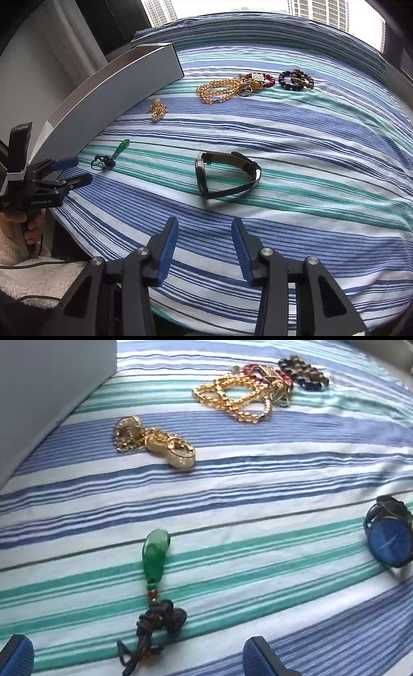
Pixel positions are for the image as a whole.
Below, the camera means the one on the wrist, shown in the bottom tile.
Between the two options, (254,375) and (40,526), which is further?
(254,375)

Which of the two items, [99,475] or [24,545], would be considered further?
[99,475]

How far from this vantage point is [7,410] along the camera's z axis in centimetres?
14.9

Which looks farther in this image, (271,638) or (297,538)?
(297,538)

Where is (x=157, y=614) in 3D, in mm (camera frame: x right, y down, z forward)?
(-22, 50, 132)

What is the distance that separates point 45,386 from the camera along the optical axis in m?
0.181

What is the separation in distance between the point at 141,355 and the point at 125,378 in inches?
2.76

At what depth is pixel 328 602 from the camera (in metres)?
0.168

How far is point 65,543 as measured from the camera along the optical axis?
15.4 centimetres

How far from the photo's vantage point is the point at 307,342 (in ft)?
1.798

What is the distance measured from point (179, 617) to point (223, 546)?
54 mm

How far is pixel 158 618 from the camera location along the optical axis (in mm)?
132

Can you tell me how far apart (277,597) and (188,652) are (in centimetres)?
6.1

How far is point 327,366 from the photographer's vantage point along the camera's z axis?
0.466m

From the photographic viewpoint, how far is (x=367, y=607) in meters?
0.173

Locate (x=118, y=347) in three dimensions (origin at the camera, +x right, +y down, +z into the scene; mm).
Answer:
(-99, -214, 339)

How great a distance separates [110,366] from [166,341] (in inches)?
5.65
